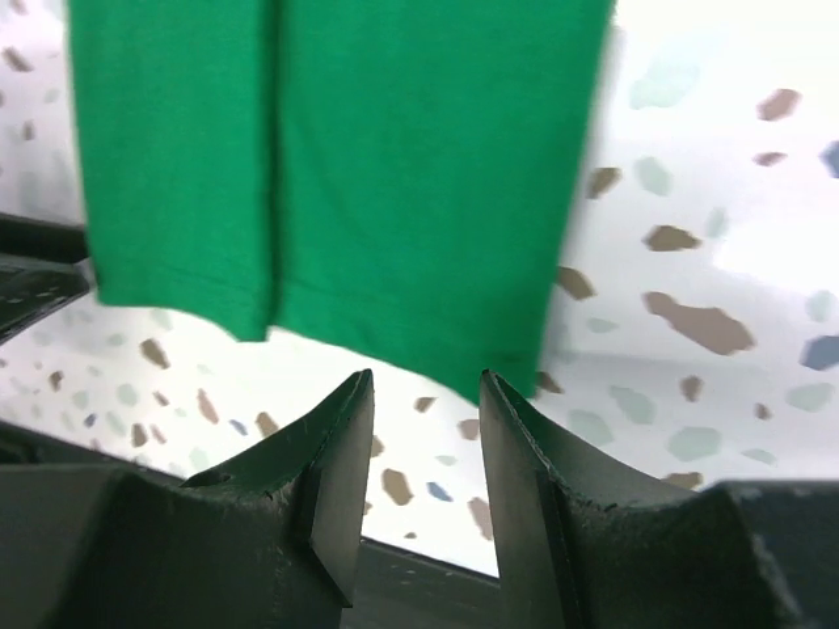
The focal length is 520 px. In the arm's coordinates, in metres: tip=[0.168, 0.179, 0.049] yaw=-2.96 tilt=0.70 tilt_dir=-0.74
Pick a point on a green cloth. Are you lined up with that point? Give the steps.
Green cloth: pixel (345, 173)
Where the gripper would land if it went straight down: (470, 345)
Gap right in the picture ≈ -0.046 m
Gap up in the picture ≈ 0.056 m
Picture right, in the arm's axes = (cos(yaw), sin(yaw)) = (cos(-2.96), sin(-2.96)) = (-0.984, -0.181)
Picture up, in the arm's axes = (-sin(yaw), cos(yaw)) = (0.181, -0.984)
Move = gap right × picture right + gap up × picture up = -0.046 × (-0.984, -0.181) + 0.056 × (0.181, -0.984) = (0.055, -0.047) m
Goal = tip + move = (0.168, 0.179) + (0.055, -0.047) = (0.223, 0.132) m
Distance to move = √(0.055² + (-0.047)²) = 0.072 m
Lined up (within 0.02 m)? 0.072 ≥ 0.02, so no
